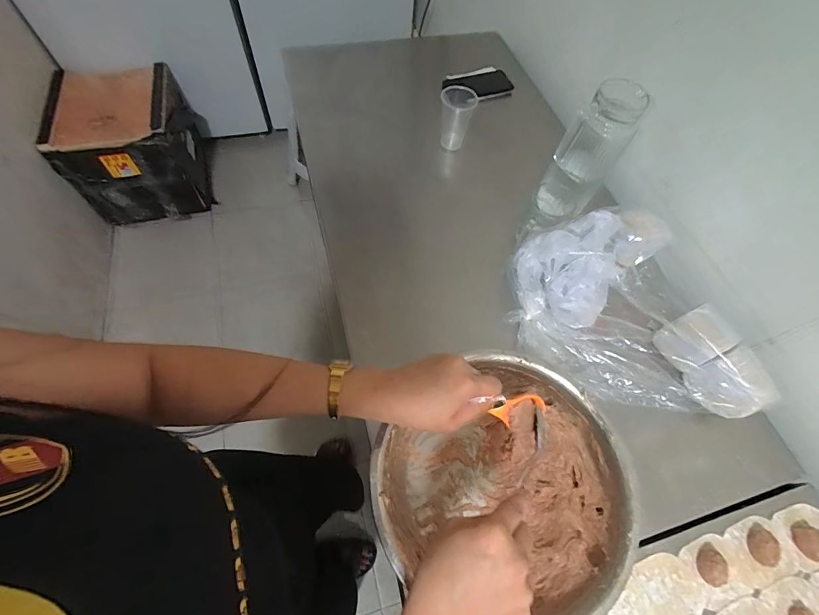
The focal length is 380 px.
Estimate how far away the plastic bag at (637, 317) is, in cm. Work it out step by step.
Edge pixels: (516, 252), (778, 398)
Actual size ≈ 49.0 cm
Size in pixels = √((778 − 516)² + (398 − 252)²) = 300 px
Depth = focal length × actual size ÷ size in pixels = 380 × 49.0 ÷ 300 = 62.1 cm
